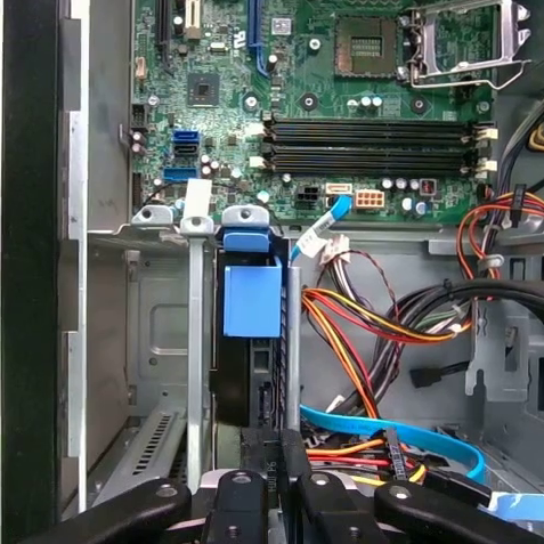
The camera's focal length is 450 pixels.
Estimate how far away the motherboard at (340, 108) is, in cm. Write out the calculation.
Actual size: about 24.4 cm
Edge pixels: (133, 107), (490, 110)
Apparent size = sqrt((490 - 133)^2 + (110 - 107)^2) = 357 px
Distance from the camera = focal length * actual size / apparent size = 450 * 24.4 / 357 = 30.8 cm
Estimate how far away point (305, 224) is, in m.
0.31
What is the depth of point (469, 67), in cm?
29.3
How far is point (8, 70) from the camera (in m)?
0.15
